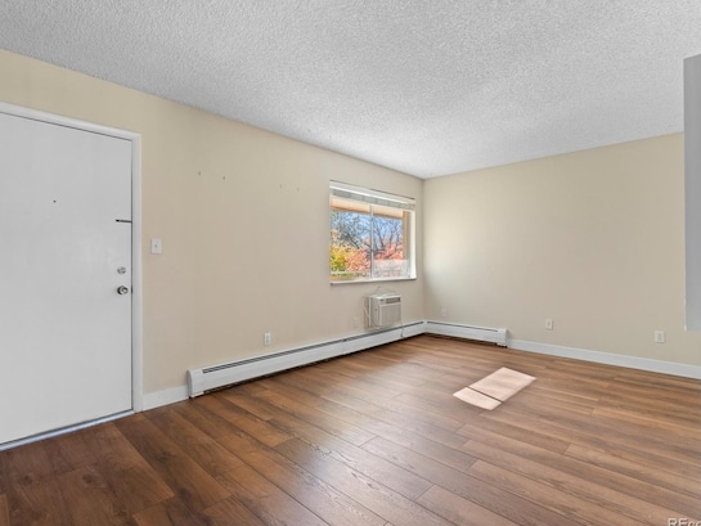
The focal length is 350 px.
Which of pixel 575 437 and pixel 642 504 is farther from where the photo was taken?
pixel 575 437

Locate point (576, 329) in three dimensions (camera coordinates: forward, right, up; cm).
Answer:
(435, 271, -80)

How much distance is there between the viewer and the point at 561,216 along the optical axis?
4443 mm

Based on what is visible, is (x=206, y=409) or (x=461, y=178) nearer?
(x=206, y=409)

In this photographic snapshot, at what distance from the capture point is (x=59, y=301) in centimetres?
237

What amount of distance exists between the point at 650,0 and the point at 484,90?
3.47 ft

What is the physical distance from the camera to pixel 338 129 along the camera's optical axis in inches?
141

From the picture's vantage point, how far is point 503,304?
195 inches

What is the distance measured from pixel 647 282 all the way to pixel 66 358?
5.41 meters

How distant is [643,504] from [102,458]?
2.85m

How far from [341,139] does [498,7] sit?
7.18ft

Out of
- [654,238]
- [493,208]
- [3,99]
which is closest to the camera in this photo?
[3,99]

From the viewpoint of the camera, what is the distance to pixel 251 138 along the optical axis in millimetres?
3480

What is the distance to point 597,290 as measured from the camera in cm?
422

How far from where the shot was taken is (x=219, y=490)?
1.77 meters

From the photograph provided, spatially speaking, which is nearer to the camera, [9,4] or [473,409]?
[9,4]

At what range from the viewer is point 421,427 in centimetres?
249

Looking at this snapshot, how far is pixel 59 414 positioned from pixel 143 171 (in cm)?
184

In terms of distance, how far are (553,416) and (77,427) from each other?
3.42m

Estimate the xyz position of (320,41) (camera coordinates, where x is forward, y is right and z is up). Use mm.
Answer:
(2144, -184, 1348)

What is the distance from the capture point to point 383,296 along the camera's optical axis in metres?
4.87

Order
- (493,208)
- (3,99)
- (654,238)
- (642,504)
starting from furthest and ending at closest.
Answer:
(493,208) → (654,238) → (3,99) → (642,504)

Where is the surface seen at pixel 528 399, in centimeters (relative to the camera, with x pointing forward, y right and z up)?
(303, 148, -114)
